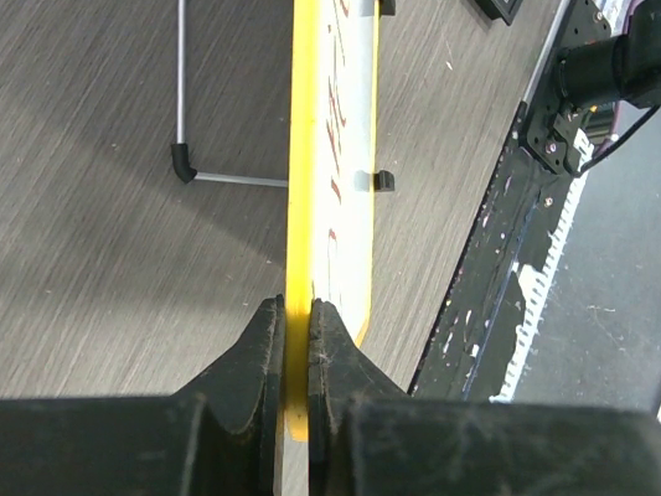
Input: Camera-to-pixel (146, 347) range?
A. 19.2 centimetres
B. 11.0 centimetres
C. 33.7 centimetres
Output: C.
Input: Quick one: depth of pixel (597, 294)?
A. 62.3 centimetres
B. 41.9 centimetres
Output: A.
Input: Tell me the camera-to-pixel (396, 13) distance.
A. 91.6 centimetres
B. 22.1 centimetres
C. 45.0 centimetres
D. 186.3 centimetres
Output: C.
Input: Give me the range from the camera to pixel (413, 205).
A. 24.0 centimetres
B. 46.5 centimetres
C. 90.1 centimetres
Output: B.
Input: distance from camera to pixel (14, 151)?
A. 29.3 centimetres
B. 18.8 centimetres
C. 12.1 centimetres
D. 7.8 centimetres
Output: A.
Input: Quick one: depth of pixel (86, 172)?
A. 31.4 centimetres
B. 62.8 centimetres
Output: A.
